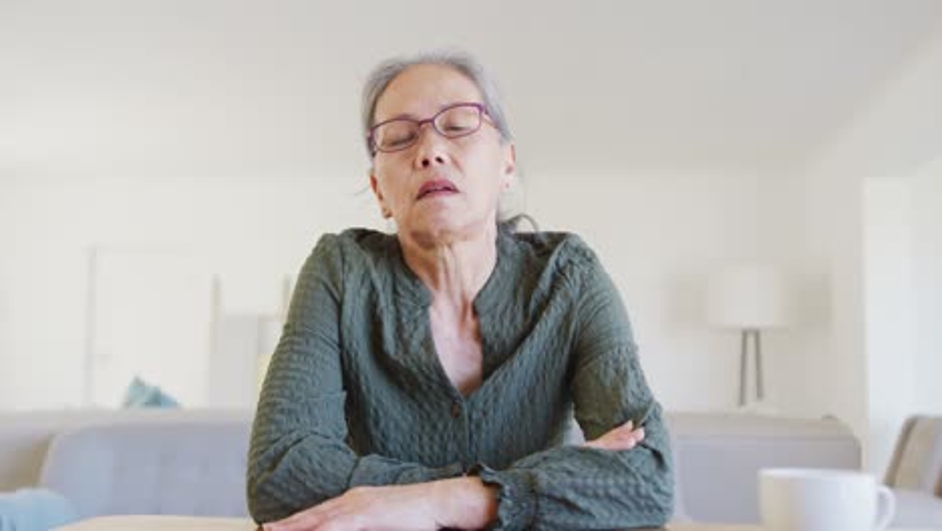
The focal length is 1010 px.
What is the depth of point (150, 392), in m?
3.758
